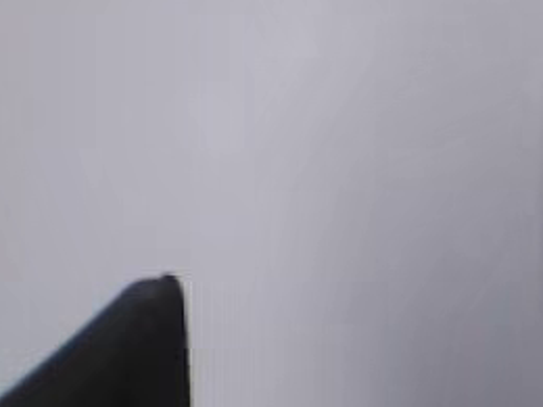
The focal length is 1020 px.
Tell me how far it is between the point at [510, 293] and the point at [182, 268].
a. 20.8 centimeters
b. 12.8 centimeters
b.
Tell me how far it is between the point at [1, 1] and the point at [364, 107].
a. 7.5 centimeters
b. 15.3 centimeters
b.
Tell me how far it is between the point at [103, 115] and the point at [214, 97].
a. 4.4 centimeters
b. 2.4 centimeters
a.
